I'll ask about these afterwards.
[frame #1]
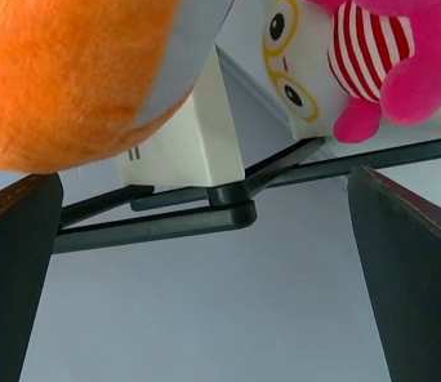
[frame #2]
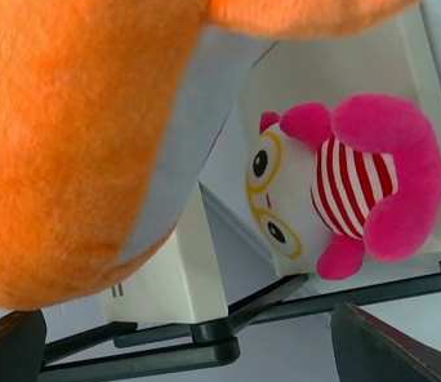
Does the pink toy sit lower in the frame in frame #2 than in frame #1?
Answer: Yes.
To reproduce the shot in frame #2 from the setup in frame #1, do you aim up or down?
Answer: Up.
